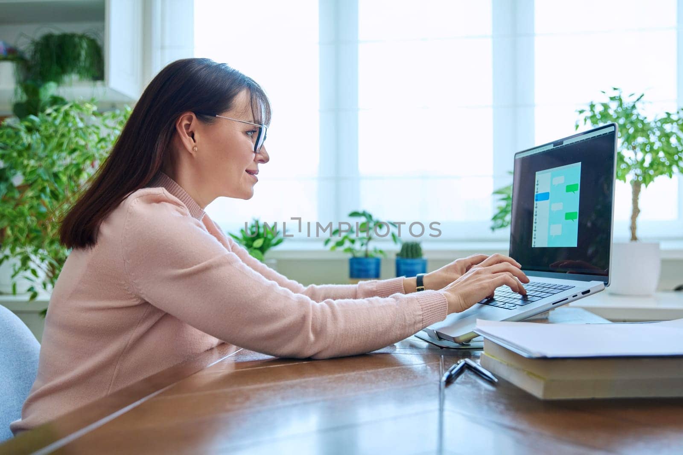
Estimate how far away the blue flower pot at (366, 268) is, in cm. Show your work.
Edge pixels: (348, 268), (380, 268)
True size parallel to the image plane: about 12.6 cm
Size in pixels = 380 - 348 = 32 px
Focal length: about 540 px
Distance from the camera = focal length * true size / size in pixels = 540 * 12.6 / 32 = 212.6 cm
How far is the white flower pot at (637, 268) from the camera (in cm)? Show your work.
Edge pixels: (634, 241), (634, 296)
True size parallel to the image plane: about 18.8 cm
Size in pixels = 296 - 241 = 55 px
Distance from the camera = focal length * true size / size in pixels = 540 * 18.8 / 55 = 184.6 cm
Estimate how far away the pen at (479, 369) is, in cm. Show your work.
Edge pixels: (464, 359), (497, 382)
True size parallel to the image plane: about 4.7 cm
Size in pixels = sqrt((497 - 464)^2 + (382 - 359)^2) = 40 px
Distance from the camera = focal length * true size / size in pixels = 540 * 4.7 / 40 = 63.5 cm
